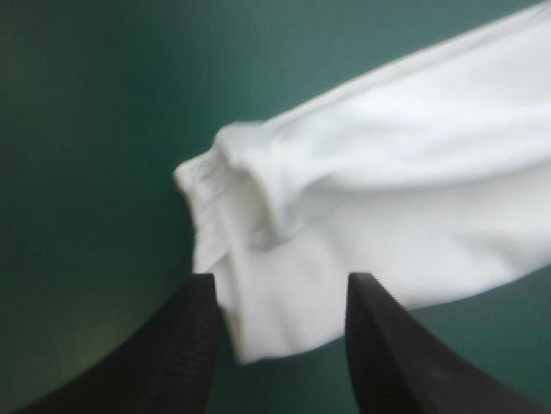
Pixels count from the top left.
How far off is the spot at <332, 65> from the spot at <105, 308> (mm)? 183 mm
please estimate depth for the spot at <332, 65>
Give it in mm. That's 258 mm.
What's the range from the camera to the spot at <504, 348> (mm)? Approximately 251 mm.
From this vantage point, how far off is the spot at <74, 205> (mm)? I'd say 265 mm.
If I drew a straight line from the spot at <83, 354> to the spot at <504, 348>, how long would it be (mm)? My estimate is 224 mm.
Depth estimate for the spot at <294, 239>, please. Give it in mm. Roughly 248 mm from the viewpoint.
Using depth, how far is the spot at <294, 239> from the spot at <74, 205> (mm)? Around 124 mm, point to point.
